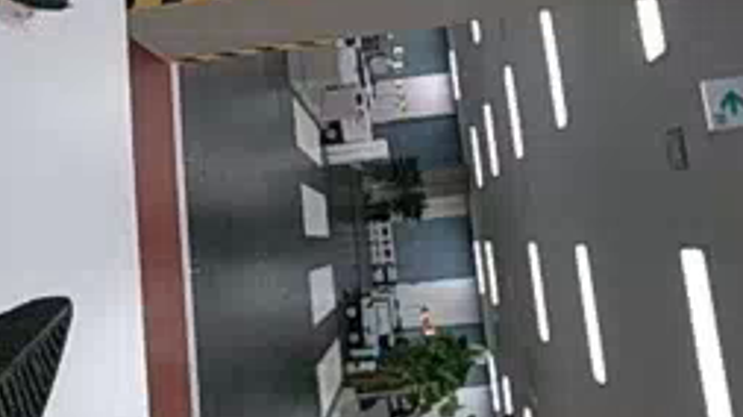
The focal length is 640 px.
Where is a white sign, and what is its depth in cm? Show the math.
Pixel: (732, 95)
Opposite edges: (731, 77), (736, 127)
Apparent span = sqrt((736 - 731)^2 + (127 - 77)^2) = 50 px
Actual span ≈ 22.0 cm
Distance = focal length * actual span / apparent span = 640 * 22.0 / 50 = 281.6 cm
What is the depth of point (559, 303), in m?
7.293
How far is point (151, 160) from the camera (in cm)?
277.7
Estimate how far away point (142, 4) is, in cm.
230.3
